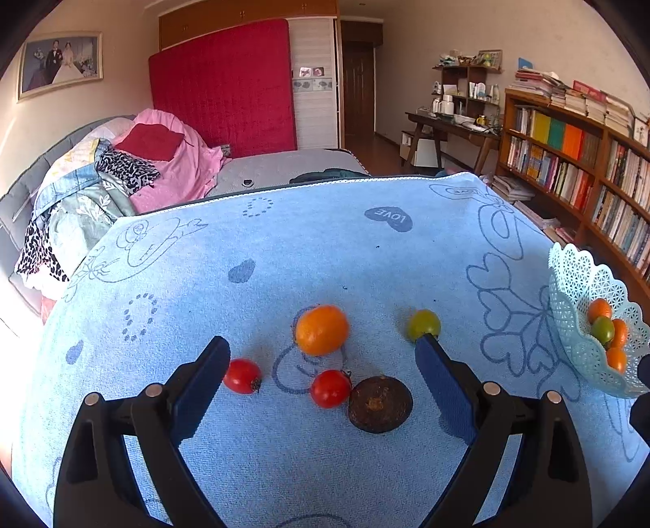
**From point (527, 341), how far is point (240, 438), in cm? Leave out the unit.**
26.0

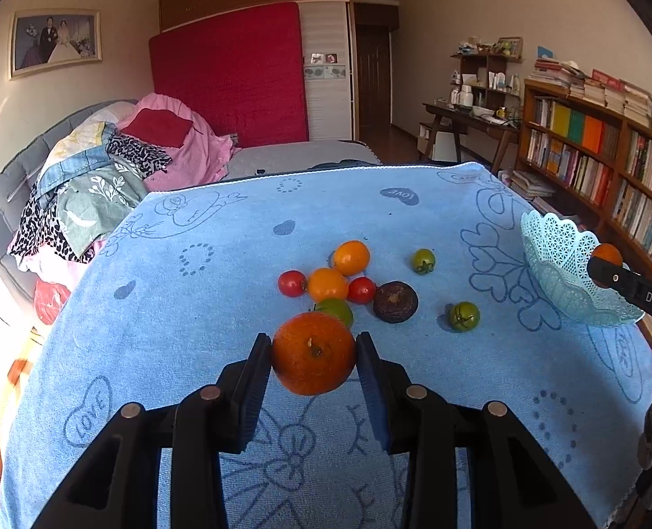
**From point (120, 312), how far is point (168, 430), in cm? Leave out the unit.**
27.3

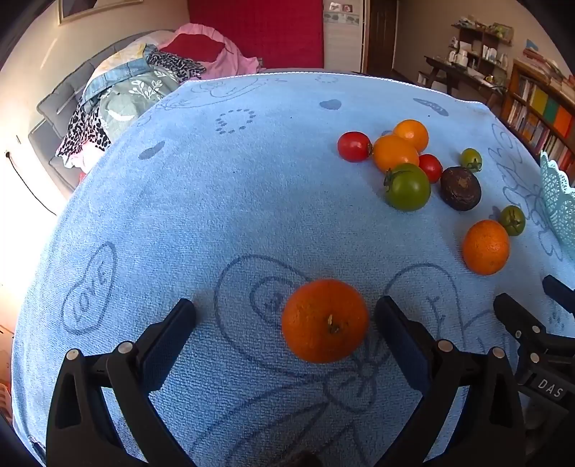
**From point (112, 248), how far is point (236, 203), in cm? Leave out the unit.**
10.8

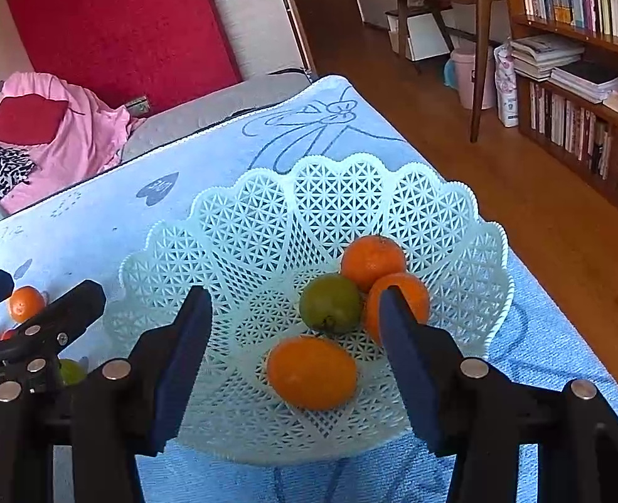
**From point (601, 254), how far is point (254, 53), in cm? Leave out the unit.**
300.6

